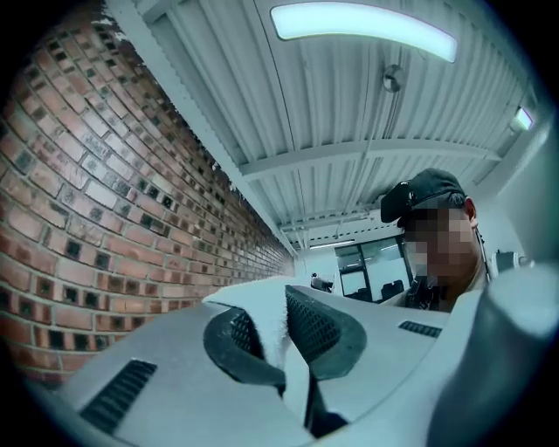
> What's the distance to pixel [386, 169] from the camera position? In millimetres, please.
1563 millimetres
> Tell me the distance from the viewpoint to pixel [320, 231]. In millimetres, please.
3656 millimetres
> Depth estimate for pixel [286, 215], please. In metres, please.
2.647 metres
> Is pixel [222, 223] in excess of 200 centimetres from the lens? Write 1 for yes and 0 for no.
0
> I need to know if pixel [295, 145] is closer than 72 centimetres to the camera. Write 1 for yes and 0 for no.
0
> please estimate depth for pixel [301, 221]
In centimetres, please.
279.2 centimetres
